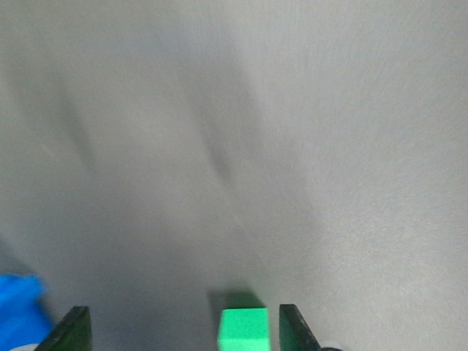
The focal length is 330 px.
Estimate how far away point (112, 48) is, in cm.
20.8
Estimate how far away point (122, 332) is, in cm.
29.4
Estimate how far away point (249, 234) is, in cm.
23.7
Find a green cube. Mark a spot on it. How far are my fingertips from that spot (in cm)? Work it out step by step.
Where the fingertips would meet: at (186, 326), depth ≈ 16.4 cm
Green cube: at (243, 338), depth ≈ 22.4 cm
Forward = object depth − fingertip depth = 22.4 − 16.4 = 6.0 cm
Right of the fingertips ≈ 3.6 cm
Down from the fingertips ≈ 3.1 cm
Total distance = √(forward² + right² + down²) = √(6.0² + 3.6² + 3.1²) = 7.7 cm
